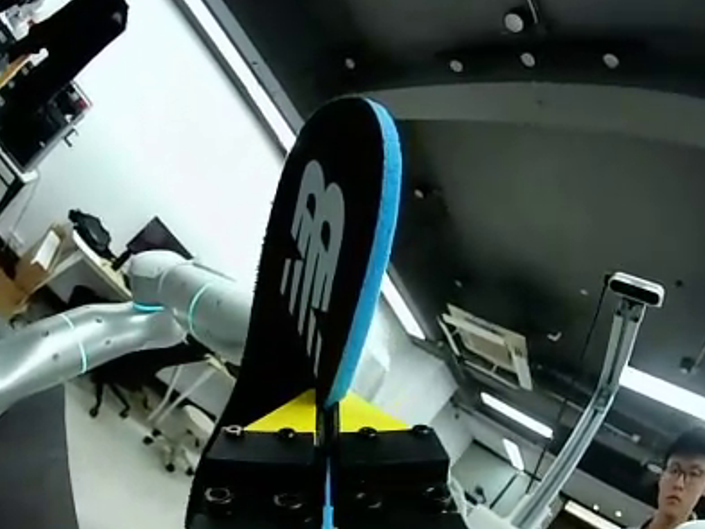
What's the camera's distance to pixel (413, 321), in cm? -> About 444.4 cm
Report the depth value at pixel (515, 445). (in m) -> About 5.154 m
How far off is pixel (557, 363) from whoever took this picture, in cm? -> About 374.5 cm
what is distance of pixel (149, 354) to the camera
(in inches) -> About 83.8 in
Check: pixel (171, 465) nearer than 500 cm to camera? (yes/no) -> Yes
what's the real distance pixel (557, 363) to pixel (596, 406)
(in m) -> About 3.771 m
